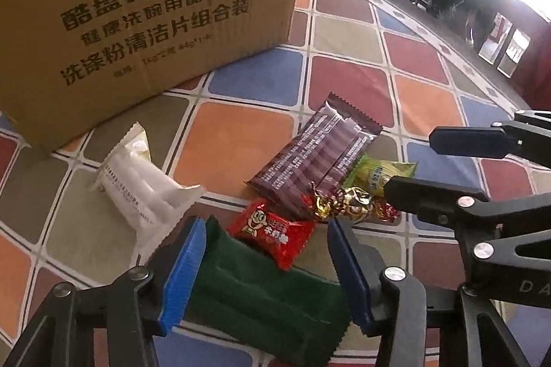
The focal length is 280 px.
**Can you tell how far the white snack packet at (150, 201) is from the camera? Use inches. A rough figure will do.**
5 inches.

